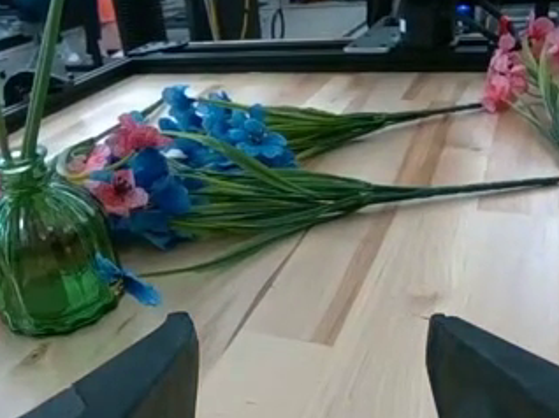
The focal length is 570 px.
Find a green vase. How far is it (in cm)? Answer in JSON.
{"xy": [37, 236], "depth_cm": 25.4}
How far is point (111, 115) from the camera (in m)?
0.578
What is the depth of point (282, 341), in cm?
24.6
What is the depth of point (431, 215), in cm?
32.7
